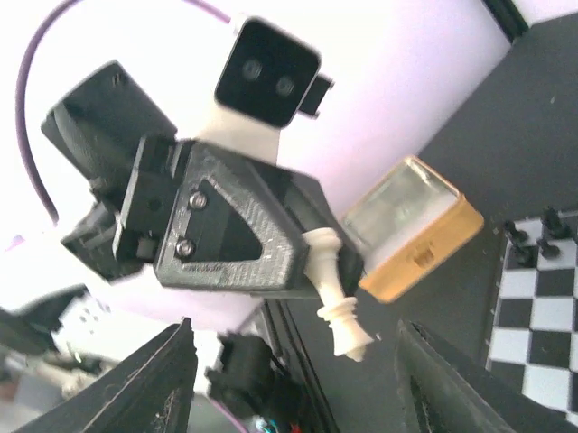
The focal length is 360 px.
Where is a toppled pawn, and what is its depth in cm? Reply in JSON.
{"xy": [551, 252], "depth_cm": 33.8}
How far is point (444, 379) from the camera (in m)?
0.066
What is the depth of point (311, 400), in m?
0.478
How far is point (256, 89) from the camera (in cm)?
16.3
